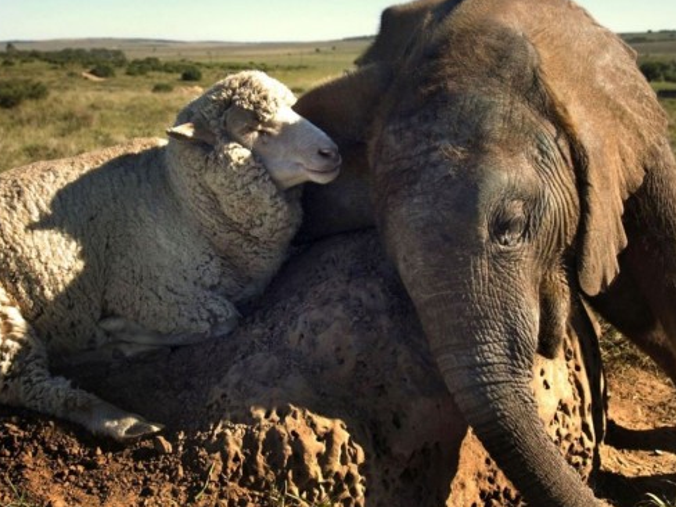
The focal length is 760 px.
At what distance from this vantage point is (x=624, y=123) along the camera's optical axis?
10.8ft

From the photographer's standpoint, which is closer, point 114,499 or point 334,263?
point 114,499

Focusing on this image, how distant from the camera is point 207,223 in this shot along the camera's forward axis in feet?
12.9

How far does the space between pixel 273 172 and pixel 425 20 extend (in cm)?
103

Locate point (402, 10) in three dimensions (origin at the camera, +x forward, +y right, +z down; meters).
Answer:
(3.93, 0.33, -1.25)

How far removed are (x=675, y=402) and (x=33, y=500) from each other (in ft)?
13.1

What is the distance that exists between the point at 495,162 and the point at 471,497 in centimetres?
154

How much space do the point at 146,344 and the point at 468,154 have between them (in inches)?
79.5

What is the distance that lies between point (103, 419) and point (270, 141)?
151cm

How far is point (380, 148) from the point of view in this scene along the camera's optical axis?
10.4 ft

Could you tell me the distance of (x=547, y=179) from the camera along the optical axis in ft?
9.63

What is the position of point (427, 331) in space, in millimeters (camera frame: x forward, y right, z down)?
(2841, 335, 293)

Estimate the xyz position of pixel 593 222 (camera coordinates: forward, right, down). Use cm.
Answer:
(309, 104, -13)

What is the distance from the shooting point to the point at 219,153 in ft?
12.3

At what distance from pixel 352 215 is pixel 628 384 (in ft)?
8.48

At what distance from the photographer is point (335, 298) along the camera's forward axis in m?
3.62

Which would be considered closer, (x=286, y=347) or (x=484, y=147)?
(x=484, y=147)

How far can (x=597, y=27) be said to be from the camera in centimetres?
343

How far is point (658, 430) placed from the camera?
15.2 feet

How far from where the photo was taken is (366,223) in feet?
13.1

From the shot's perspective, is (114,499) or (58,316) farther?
(58,316)
